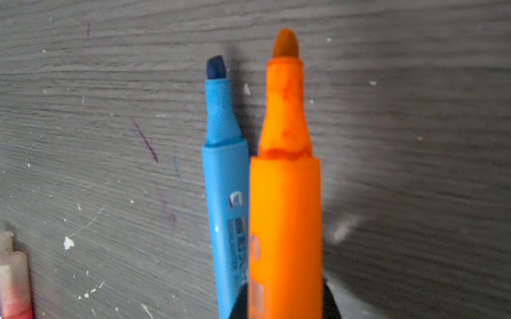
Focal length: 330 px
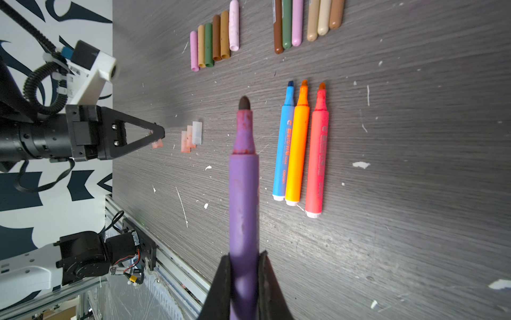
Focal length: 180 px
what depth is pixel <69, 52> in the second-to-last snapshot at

15.9 cm

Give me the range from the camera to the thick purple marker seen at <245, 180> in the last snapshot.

7.8 cm

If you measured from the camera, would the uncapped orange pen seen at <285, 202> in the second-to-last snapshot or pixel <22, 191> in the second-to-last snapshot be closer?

the uncapped orange pen seen at <285, 202> in the second-to-last snapshot

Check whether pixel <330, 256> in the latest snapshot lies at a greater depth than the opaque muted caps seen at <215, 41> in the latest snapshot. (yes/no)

no

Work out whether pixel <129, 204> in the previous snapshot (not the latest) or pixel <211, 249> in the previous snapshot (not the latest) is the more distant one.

pixel <129, 204> in the previous snapshot (not the latest)

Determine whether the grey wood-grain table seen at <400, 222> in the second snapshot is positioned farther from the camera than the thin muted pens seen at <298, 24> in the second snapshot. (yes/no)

no

